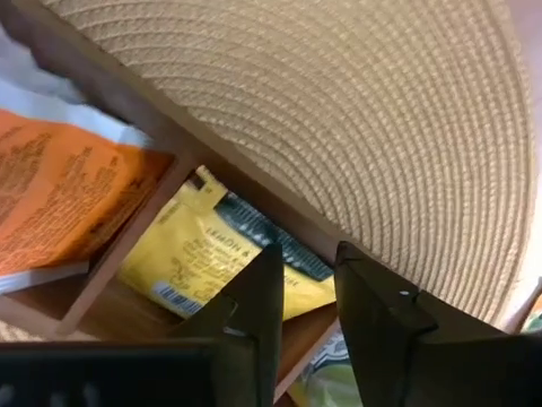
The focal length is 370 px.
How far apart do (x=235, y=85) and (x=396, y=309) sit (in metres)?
0.112

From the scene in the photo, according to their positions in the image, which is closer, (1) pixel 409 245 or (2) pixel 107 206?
(2) pixel 107 206

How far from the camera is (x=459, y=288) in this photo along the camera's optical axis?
206 mm

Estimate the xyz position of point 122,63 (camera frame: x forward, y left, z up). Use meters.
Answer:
(0.139, 0.056, 0.053)

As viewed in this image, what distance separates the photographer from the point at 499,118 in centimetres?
17.7

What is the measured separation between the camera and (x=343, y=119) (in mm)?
163

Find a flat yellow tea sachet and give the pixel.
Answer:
[217,254]

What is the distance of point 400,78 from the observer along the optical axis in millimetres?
162

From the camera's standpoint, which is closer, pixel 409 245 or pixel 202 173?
pixel 202 173

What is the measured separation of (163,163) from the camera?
5.60 inches

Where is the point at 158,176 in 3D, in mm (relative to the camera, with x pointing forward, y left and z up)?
(145, 44, 10)

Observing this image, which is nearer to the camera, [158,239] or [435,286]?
[158,239]

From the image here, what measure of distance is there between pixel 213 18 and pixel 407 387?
13.6 centimetres

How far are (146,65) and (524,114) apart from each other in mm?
178

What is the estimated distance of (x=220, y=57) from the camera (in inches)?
5.72

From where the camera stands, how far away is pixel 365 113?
163mm

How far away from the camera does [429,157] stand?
0.579 ft

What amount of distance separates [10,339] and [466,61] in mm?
244
